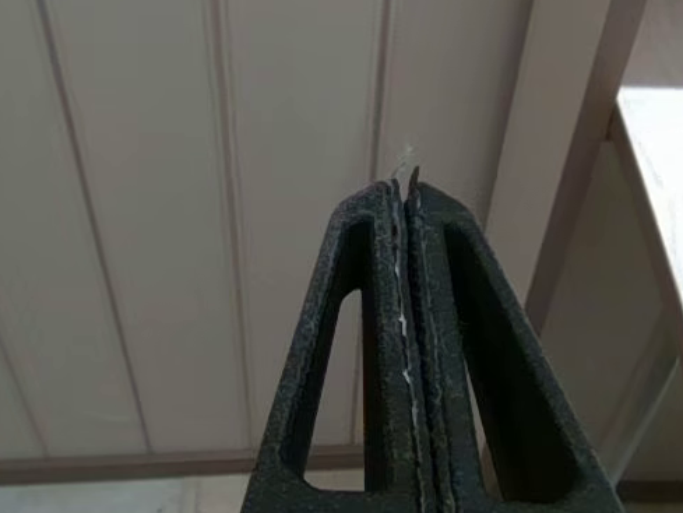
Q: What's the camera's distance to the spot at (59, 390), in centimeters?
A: 91.5cm, roughly.
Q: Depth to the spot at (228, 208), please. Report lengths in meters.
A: It's roughly 0.746m from the lens.
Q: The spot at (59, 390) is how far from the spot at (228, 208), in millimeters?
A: About 309mm, straight-line.
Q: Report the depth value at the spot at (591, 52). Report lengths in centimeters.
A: The camera is 44.3cm from the spot at (591, 52).
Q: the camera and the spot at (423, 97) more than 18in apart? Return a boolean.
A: true
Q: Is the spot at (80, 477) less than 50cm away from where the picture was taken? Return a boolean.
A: false
